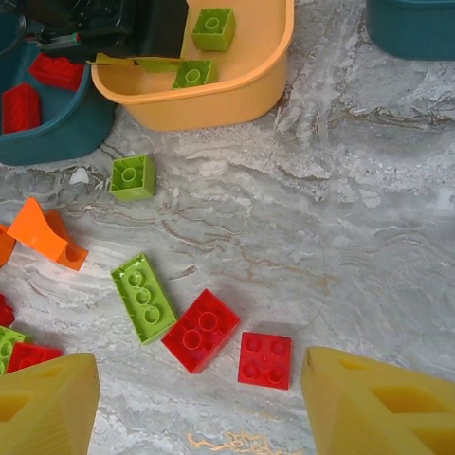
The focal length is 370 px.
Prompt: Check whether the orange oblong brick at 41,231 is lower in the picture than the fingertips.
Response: no

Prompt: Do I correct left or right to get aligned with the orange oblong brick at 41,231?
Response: left

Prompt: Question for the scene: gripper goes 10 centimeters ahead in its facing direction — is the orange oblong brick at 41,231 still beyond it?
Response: yes

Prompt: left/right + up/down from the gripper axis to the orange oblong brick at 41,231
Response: 12.8 centimeters to the left and 6.1 centimeters down

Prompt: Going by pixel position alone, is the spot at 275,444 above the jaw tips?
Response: no

